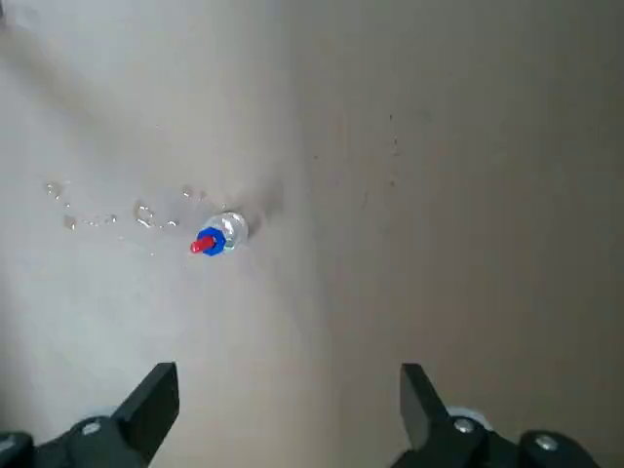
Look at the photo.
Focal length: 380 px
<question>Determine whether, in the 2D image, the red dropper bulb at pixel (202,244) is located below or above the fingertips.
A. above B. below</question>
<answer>A. above</answer>
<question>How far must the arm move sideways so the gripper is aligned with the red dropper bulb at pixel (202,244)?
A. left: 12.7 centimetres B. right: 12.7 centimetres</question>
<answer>A. left: 12.7 centimetres</answer>
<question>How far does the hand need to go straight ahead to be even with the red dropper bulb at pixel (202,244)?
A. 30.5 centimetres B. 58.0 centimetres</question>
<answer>A. 30.5 centimetres</answer>
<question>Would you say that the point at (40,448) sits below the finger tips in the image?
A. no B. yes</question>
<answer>B. yes</answer>
